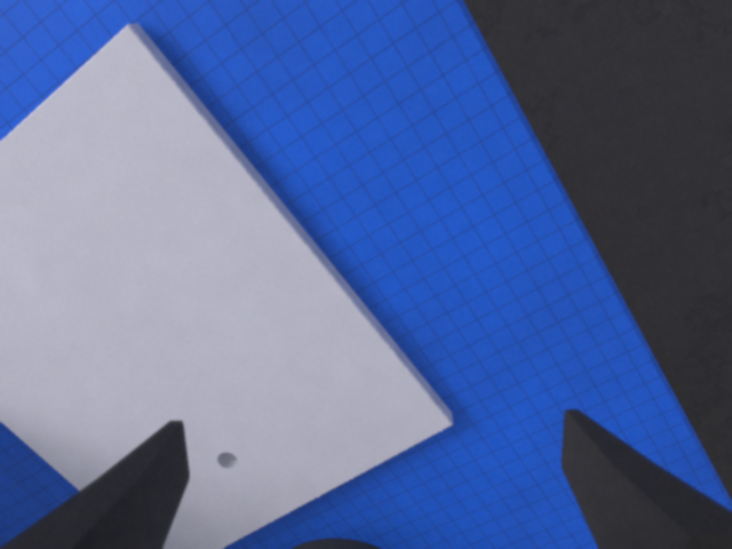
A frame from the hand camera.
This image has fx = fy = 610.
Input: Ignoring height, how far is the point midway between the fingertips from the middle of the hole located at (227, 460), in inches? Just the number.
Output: 4.4
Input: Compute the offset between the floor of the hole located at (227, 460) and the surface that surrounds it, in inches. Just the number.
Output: 0.2
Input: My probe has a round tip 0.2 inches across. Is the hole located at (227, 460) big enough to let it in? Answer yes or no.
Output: Yes
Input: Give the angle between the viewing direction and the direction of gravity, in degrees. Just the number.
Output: 24
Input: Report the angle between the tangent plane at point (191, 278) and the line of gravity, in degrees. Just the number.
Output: 90
